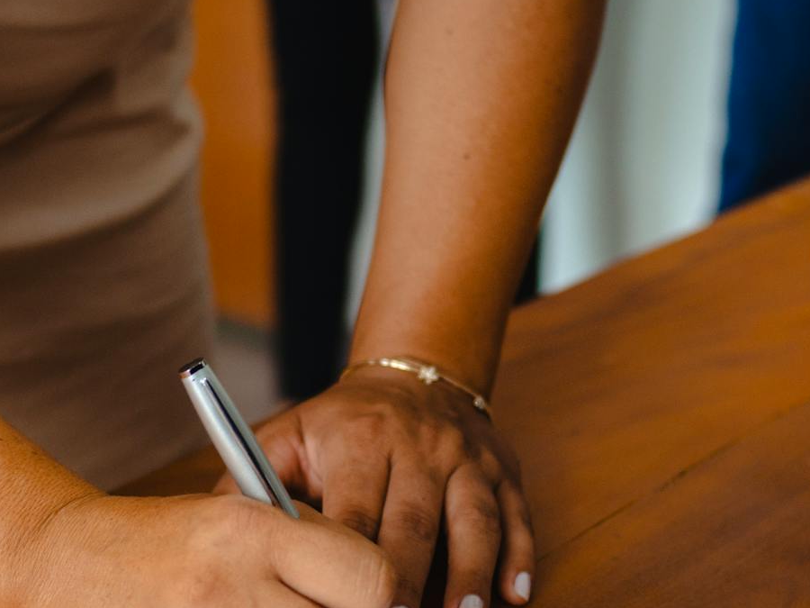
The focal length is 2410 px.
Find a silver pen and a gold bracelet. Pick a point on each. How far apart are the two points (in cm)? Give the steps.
Silver pen: at (247, 463), depth ~ 80.0 cm
Gold bracelet: at (424, 376), depth ~ 92.6 cm
Gap in the image plane ~ 7.8 cm
Depth gap = 92.6 - 80.0 = 12.6 cm
Distance = sqrt(gap in the image plane**2 + depth gap**2) = sqrt(7.8**2 + 12.6**2) = 14.8 cm
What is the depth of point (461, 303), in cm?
95.1
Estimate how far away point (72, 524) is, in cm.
76.1
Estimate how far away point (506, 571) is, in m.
0.847
